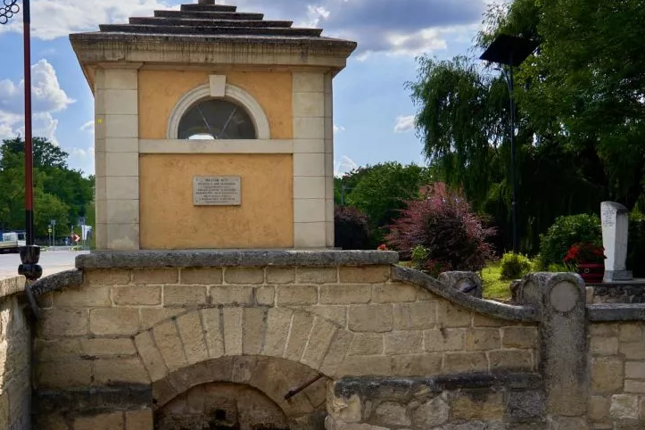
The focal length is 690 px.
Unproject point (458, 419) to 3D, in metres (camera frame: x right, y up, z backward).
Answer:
(1.19, -1.80, -6.10)

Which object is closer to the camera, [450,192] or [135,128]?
[135,128]

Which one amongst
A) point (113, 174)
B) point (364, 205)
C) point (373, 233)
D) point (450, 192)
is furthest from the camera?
point (364, 205)

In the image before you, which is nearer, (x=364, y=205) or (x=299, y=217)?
(x=299, y=217)

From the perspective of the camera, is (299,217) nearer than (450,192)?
Yes

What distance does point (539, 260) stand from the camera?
1564 cm

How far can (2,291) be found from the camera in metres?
4.34

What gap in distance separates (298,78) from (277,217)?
1552mm

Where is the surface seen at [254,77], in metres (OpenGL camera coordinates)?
(-0.76, 1.51, -7.60)

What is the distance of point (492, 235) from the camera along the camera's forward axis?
1803 cm

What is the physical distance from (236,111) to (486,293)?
7697 mm

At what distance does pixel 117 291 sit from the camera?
5.51 metres

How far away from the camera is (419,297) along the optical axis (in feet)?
19.9

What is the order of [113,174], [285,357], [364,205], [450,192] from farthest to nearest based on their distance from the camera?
1. [364,205]
2. [450,192]
3. [113,174]
4. [285,357]

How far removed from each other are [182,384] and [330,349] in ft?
8.77

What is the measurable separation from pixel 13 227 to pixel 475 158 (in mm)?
42421

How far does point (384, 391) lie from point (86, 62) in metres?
4.52

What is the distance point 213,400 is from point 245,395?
0.40 m

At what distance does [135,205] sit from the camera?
7209 mm

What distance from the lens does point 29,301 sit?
5.19 meters

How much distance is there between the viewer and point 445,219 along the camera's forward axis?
52.0 feet

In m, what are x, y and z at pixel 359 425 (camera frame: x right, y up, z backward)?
(0.31, -1.82, -5.90)

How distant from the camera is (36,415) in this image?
5292 mm
